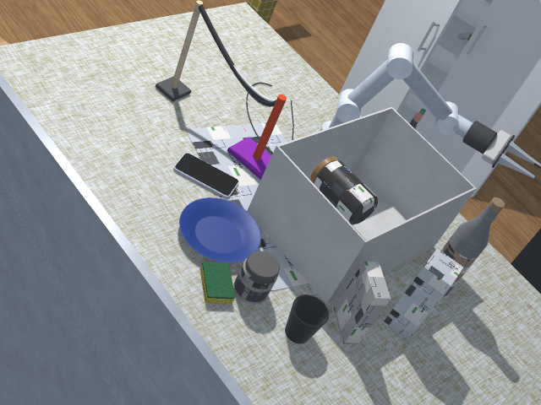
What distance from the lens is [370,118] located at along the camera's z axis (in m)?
1.962

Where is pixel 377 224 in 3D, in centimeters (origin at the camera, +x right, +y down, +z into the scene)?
(27.0, 5.7, 201.8)

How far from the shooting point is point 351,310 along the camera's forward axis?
1.706m

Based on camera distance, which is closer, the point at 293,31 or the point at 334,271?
the point at 334,271

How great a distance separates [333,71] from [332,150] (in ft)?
6.570

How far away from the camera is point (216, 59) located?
7.496ft

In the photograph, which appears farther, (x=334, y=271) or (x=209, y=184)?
(x=209, y=184)

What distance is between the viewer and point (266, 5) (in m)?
3.606

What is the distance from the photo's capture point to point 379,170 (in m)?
2.094

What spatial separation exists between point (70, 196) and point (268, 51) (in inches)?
41.87

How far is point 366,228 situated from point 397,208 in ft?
0.448

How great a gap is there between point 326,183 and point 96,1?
7.376 feet

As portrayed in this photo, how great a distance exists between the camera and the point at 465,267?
6.056ft

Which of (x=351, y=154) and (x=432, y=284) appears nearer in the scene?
(x=432, y=284)

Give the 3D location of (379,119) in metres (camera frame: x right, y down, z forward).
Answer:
(0.272, -0.208, 1.998)

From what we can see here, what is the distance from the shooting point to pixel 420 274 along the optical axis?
1.685 m

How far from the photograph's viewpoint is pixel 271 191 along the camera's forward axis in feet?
5.953
